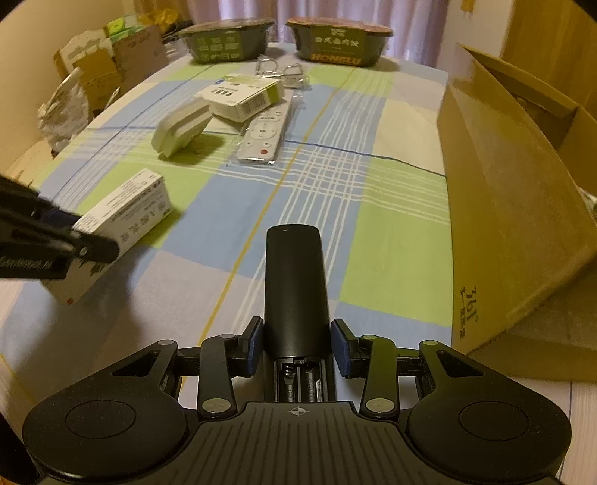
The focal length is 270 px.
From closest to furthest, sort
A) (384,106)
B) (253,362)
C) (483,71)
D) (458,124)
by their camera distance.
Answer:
(253,362), (483,71), (458,124), (384,106)

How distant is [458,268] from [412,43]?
1.43 metres

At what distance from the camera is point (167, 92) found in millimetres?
396

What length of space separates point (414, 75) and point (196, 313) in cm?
57.8

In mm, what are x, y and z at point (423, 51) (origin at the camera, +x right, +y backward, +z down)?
(637, -1008, -1045)

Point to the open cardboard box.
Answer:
[503,223]

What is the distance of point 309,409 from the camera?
0.188 feet

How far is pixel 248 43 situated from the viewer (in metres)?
0.43

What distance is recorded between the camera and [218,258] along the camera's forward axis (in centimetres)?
20.3

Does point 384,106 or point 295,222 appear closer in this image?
point 295,222

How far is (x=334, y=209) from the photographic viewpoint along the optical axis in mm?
230

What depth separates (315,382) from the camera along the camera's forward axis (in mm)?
120

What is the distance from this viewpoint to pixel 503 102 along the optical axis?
11.8 centimetres

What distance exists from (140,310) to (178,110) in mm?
197

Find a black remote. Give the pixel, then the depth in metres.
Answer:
(296, 280), 0.155 metres

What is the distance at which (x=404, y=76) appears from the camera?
0.43 metres

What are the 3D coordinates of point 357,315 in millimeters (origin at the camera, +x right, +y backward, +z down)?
(40, -177, 37)

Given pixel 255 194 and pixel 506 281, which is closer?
pixel 506 281

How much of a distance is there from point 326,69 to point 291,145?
0.28m
